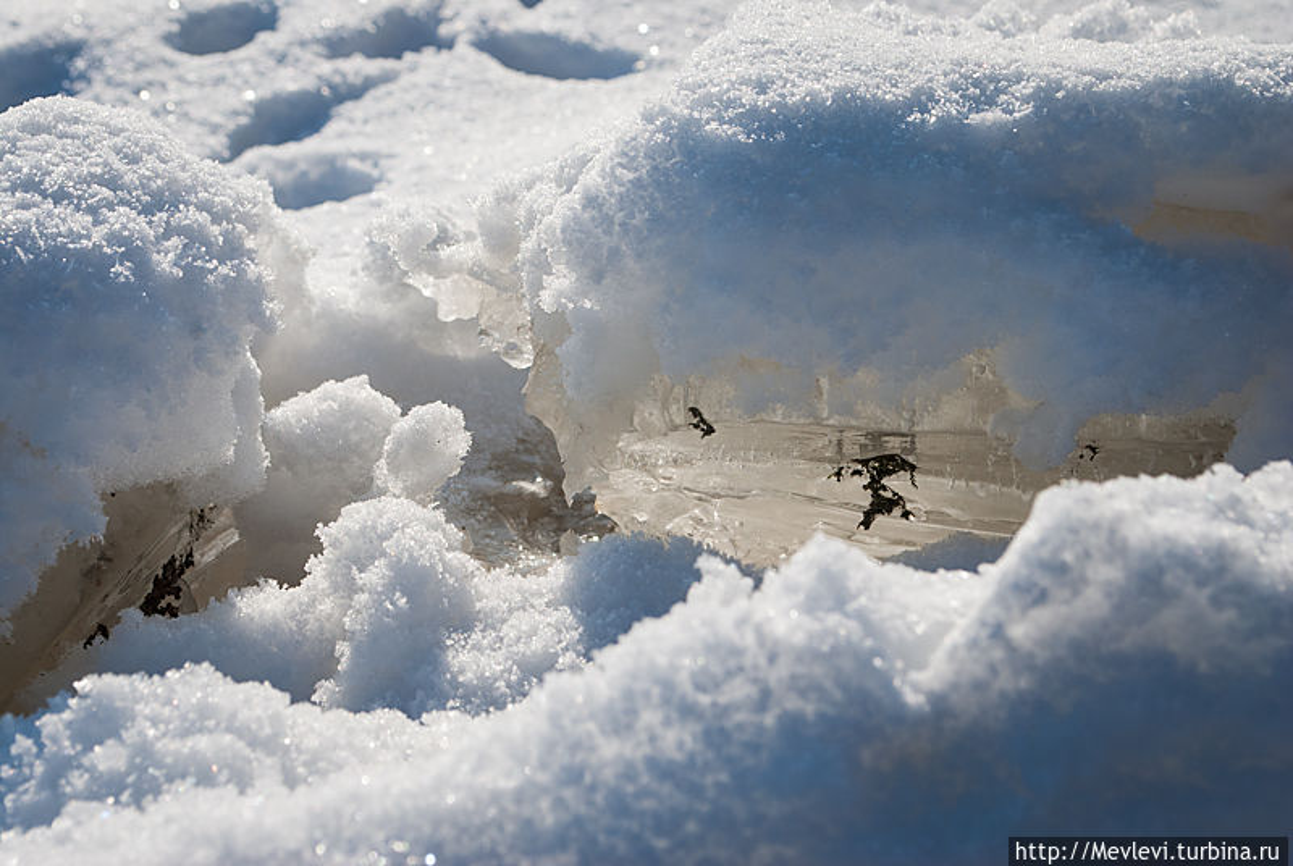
Estimate the snow mound near (422,451)'s real width, not how big it looks in the image. (Unit: centimetres) A rough figure will do. Just the number.
4

Is the dark debris in ice near (878,485) more than 9 centimeters wide, edge to edge? Write 1 for yes and 0 for no.
0

What is the true 3D distance from the dark debris in ice near (878,485) to the snow mound near (422,451), in centimetres? A rough figure will do. Just the number.
26

